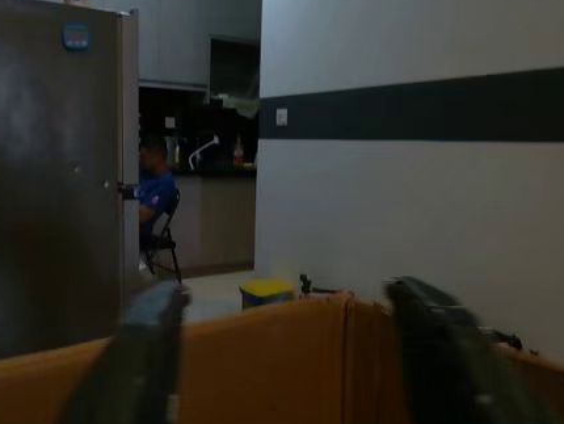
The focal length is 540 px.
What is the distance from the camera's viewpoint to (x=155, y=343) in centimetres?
8.1

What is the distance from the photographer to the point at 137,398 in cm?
7.0

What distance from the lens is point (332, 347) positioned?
18.94 inches

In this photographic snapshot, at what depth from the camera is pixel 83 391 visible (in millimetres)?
73

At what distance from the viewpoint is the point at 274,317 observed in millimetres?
439

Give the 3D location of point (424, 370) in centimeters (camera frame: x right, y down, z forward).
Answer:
(2.4, 2.6, 9.0)

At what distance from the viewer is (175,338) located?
3.67 inches

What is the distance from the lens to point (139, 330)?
0.275ft

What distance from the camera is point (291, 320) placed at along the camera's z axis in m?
0.45

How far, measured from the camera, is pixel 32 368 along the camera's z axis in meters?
0.31
